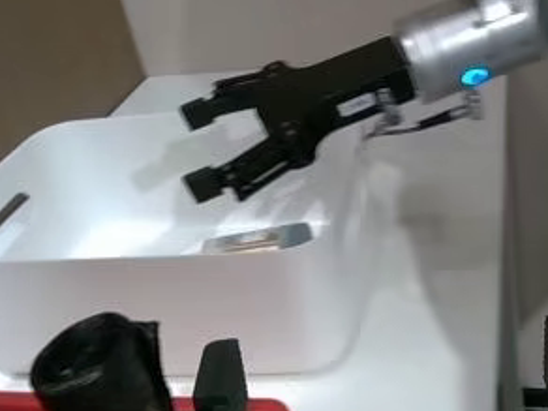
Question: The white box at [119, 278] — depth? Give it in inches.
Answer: 19.1 in or so.

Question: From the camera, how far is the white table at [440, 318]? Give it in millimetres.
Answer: 549 mm or so.

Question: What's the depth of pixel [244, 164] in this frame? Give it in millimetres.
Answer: 426 mm or so.

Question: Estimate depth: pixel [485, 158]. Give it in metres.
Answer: Close to 0.702 m.

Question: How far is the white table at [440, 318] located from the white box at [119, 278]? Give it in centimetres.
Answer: 23.0 cm

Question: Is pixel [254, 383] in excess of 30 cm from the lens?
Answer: Yes.

